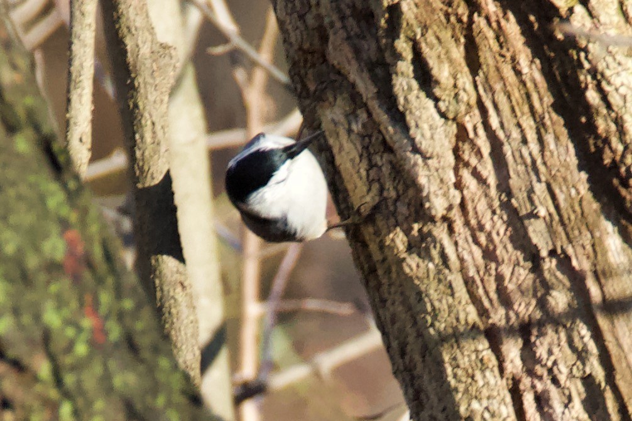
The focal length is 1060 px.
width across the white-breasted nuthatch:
7.0cm
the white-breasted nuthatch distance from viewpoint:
65.3cm
